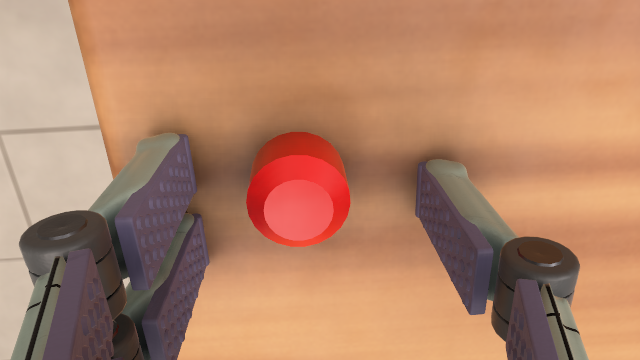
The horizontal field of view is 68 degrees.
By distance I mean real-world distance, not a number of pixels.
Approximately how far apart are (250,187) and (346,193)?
0.025 meters

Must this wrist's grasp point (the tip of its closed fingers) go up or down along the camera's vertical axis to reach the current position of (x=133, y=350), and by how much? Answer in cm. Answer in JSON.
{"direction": "down", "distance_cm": 2.5}

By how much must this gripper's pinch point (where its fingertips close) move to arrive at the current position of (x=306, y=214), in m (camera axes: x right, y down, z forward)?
(-0.001, -0.002, -0.008)

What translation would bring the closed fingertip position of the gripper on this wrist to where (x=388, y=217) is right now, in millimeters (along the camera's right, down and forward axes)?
(25, 1, 20)

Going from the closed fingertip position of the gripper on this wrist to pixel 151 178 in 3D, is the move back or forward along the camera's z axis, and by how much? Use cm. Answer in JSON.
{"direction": "back", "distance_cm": 2.3}

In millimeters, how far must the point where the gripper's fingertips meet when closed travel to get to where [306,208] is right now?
9

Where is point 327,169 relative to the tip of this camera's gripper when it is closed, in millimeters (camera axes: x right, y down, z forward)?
(5, -14, -9)

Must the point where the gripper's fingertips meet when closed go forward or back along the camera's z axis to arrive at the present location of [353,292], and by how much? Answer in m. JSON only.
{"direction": "forward", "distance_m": 0.032}

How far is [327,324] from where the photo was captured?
17.0 cm

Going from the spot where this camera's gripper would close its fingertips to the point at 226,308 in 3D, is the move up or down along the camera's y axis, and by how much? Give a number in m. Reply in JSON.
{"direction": "down", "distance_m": 0.033}

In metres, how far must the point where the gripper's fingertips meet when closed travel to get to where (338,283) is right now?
0.039

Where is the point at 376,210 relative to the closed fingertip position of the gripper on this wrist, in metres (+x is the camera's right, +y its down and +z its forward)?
(0.021, -0.002, 0.018)

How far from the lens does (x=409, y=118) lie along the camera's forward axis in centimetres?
13.8

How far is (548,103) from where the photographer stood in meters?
0.138

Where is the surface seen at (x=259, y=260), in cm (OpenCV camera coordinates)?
(-2.0, 2.6, 15.7)

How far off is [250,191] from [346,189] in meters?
0.025

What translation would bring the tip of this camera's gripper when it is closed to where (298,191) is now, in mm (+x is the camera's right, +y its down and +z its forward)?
(-3, -8, -11)

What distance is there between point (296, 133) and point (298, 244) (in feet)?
0.103

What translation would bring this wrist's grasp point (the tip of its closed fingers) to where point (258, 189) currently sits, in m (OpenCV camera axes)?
(-0.013, -0.009, -0.009)

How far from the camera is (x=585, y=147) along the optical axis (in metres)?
0.145
